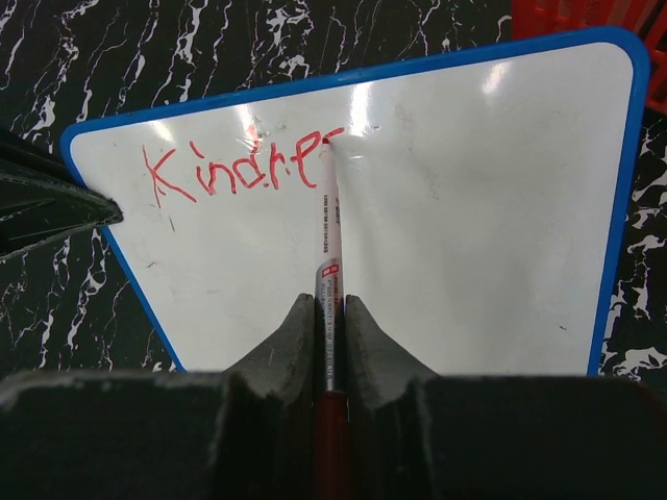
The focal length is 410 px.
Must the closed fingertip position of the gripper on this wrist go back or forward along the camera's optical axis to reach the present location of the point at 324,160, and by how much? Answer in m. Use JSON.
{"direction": "forward", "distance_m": 0.038}

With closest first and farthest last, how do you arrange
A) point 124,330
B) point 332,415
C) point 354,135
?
point 332,415
point 354,135
point 124,330

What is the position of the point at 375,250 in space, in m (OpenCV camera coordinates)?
(0.021, -0.002, 0.229)

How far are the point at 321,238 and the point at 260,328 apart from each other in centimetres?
14.4

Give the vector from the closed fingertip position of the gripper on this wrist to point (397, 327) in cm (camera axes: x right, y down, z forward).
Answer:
(3.9, 2.6, 10.7)

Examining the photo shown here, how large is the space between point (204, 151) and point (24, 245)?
133mm

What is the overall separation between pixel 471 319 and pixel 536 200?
8.0 centimetres

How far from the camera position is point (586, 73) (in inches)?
6.62

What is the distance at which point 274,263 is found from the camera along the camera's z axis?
0.248 m

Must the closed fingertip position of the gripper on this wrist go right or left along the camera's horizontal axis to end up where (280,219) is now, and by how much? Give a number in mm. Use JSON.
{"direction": "left", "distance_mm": 30}

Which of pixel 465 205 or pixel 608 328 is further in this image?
pixel 608 328

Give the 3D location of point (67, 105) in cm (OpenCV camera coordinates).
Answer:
(-30.4, -16.7, 45.3)

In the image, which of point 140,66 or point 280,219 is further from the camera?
point 140,66

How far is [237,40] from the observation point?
402 mm

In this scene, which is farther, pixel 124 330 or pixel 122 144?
pixel 124 330

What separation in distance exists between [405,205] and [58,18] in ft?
1.710

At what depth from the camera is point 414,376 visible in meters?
0.077

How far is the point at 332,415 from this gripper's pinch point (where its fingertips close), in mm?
53

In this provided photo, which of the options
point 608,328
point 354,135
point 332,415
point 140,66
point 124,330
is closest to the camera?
point 332,415

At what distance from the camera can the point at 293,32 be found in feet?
1.260

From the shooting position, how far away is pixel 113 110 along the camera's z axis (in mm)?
433

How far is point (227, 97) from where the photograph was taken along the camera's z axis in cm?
20.0

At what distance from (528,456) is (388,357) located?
0.059 m

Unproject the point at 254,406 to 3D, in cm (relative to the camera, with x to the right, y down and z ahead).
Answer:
(-0.8, 1.5, 4.1)

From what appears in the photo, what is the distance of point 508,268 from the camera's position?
22.3cm

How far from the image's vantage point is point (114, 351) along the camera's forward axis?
0.384 meters

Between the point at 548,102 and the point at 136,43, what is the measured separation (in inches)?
17.29
